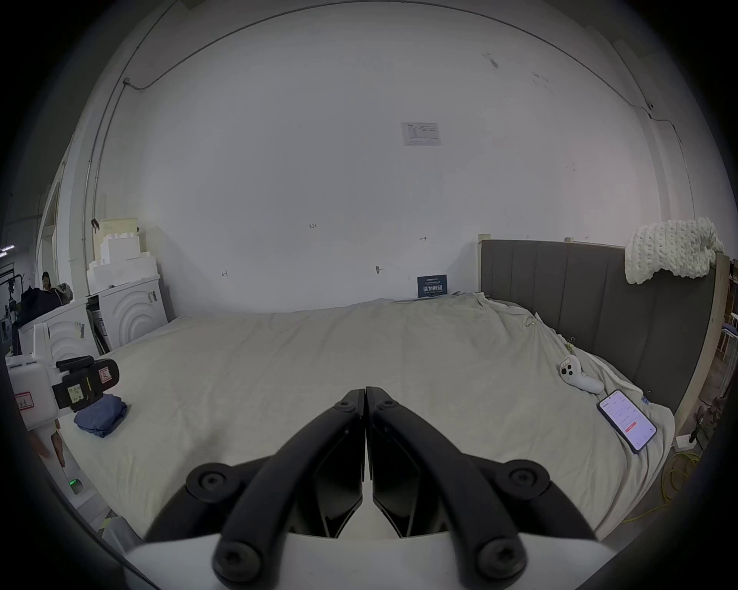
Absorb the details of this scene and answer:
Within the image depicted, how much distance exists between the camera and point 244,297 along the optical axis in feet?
4.096

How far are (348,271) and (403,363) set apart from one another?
2.486 feet

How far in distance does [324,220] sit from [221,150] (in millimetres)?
913

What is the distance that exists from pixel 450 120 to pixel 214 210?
1588 mm

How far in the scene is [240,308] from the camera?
1264 millimetres

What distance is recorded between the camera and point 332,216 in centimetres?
114.7

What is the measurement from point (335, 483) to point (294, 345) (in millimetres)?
718

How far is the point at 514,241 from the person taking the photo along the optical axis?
768 mm

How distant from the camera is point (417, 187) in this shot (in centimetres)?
111.0

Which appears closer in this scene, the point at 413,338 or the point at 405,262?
the point at 413,338

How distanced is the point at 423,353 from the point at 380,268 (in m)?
0.703

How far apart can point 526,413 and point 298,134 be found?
1549mm

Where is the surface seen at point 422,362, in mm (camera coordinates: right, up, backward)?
(140, -177, -553)

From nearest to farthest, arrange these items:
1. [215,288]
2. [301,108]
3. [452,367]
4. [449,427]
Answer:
[449,427] → [452,367] → [301,108] → [215,288]

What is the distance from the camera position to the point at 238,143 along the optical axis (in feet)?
3.299

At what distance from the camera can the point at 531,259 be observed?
0.657 metres

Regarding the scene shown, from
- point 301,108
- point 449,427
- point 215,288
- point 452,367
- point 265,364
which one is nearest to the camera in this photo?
point 449,427

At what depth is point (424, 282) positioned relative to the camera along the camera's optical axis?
1231mm

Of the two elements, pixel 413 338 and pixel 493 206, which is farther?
pixel 493 206

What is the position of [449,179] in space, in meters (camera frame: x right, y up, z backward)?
(0.461, 0.668, -1.094)

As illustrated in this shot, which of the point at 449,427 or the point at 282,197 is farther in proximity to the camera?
the point at 282,197

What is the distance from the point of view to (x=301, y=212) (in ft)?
3.734

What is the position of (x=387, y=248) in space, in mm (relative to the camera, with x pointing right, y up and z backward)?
(99, 259, -1190)
